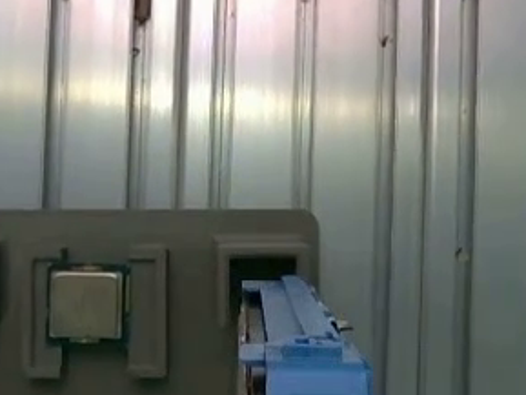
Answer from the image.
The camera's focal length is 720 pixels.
Judging by the image, how wide do you think the square silver processor chip at <84, 299> is? roughly 3.2 cm
Tell me how far into the scene the square silver processor chip at <84, 299> sits, measured from the camera. Depth: 32.3 cm.
